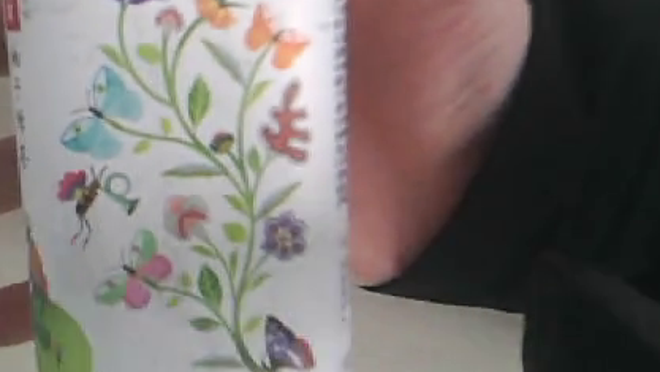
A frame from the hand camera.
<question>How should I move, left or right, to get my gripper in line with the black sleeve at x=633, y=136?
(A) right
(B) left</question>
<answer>(A) right</answer>
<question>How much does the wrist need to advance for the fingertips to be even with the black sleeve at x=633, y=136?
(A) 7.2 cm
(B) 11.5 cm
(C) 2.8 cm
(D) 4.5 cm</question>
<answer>(D) 4.5 cm</answer>
